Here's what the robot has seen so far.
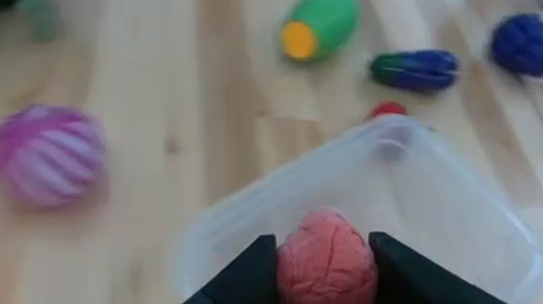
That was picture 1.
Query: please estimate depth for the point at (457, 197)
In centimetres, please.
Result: approx. 25.2 centimeters
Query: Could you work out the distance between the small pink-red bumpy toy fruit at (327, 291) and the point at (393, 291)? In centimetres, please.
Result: approx. 1.3 centimeters
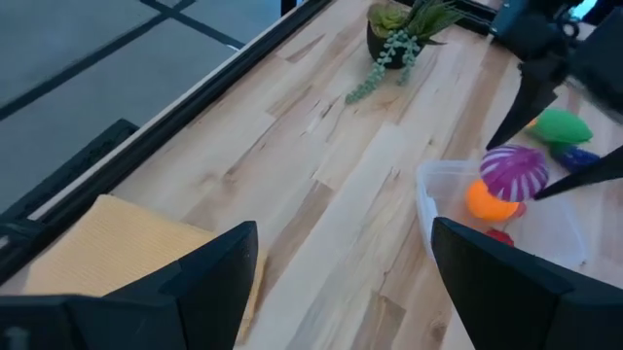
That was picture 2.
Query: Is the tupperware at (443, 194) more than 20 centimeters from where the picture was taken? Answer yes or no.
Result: yes
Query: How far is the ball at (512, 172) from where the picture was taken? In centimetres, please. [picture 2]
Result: approx. 26.6 centimeters
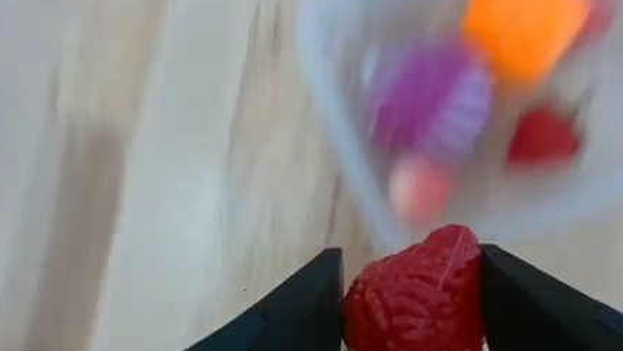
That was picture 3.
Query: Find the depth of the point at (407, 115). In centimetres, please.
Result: approx. 19.4 centimeters
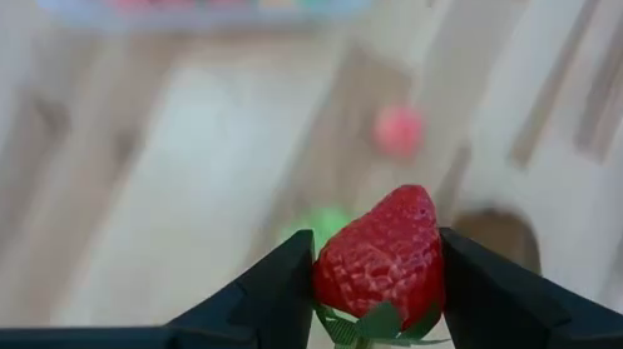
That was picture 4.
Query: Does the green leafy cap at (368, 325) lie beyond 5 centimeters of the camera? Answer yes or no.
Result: yes
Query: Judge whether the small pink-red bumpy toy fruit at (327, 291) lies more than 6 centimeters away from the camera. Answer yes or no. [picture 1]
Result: yes
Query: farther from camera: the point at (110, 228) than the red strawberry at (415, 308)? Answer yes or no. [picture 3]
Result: yes
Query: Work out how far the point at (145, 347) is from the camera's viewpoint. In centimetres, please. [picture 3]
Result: approx. 22.0 centimeters
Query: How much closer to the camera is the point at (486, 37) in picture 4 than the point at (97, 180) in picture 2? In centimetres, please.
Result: 11.5 centimeters
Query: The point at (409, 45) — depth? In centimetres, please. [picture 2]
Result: approx. 47.7 centimeters
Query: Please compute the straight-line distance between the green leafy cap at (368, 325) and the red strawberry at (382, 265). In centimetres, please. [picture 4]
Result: approx. 1.3 centimeters
